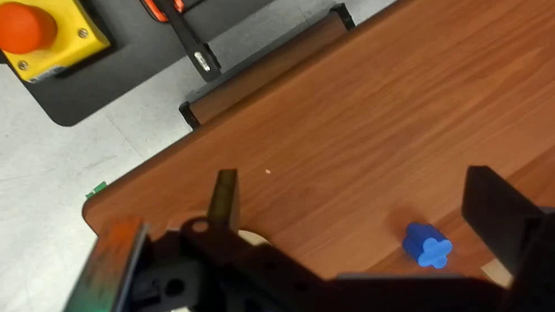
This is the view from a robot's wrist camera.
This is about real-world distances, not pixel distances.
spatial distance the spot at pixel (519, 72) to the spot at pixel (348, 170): 23 centimeters
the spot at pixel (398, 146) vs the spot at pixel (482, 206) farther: The spot at pixel (398, 146)
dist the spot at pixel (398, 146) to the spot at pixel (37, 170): 108 centimeters
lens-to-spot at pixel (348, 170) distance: 48 centimeters
